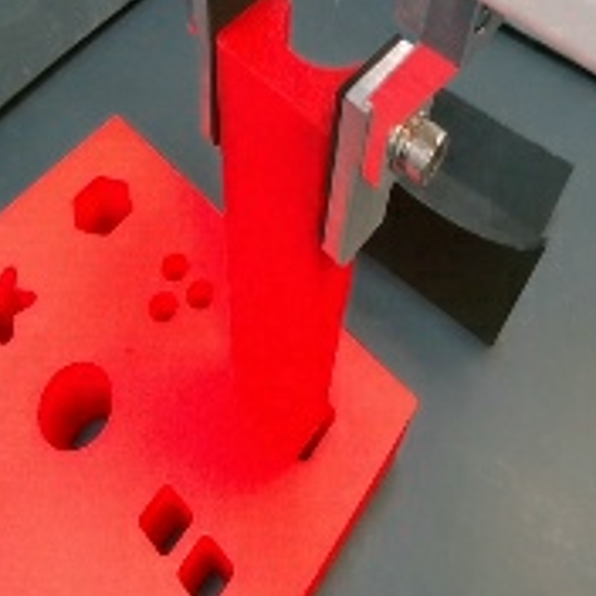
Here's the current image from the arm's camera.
the spot at pixel [32, 394] depth	245 mm.
additional distance the spot at pixel [394, 204] beyond the spot at pixel [408, 93]	215 mm.
the spot at pixel [397, 69] distance to camera	107 mm.
estimated 3D distance, the spot at pixel [408, 93] to the spot at pixel [32, 394]	215 mm.
distance camera to the spot at pixel [455, 357]	328 mm.
